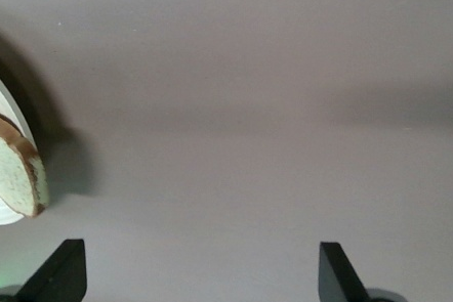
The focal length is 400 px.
left or right of the jaws: the bread seen at (x=9, y=165) left
find the forward offset of the bread seen at (x=9, y=165) from the fingertips along the gripper's axis
(Unit: centimeters) Leave out the unit. 26.3
